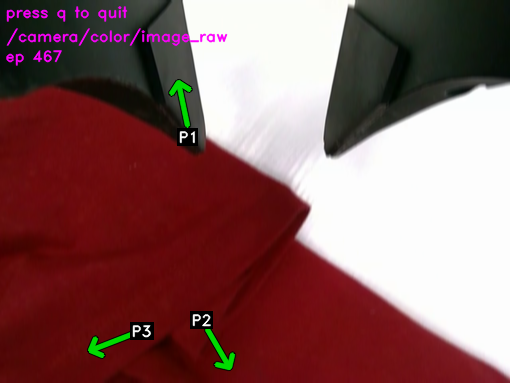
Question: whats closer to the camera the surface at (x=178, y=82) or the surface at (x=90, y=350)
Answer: the surface at (x=178, y=82)

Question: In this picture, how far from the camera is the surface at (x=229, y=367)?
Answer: ~15.0 centimetres

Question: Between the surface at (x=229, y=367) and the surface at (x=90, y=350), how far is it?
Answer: ~6.7 centimetres

